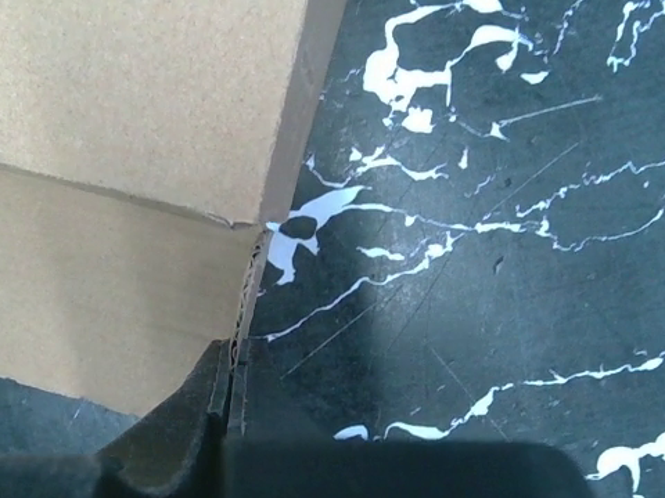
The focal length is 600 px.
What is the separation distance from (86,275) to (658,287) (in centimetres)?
15.1

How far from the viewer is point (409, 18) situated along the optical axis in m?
0.160

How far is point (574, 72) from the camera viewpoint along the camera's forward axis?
16.1 cm

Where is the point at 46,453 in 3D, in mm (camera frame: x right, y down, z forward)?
(-84, 60, 165)

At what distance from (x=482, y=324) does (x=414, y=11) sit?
0.273ft

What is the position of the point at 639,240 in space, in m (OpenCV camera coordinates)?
(0.078, -0.002, 0.164)

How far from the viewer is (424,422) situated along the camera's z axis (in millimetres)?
165

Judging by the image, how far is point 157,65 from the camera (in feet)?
0.320

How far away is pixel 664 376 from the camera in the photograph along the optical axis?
166mm

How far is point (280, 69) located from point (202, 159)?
0.062 feet

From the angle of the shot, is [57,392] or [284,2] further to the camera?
[57,392]

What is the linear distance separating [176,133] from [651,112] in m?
0.124

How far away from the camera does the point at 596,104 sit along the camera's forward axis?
0.531 ft

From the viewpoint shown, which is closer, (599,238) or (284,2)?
(284,2)

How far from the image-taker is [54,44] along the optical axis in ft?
0.318

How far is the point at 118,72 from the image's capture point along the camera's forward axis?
9.7 cm

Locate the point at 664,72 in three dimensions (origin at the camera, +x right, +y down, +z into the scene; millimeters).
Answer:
(82, -44, 162)

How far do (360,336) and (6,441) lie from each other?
108 millimetres

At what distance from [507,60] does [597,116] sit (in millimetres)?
27

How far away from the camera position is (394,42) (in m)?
0.160
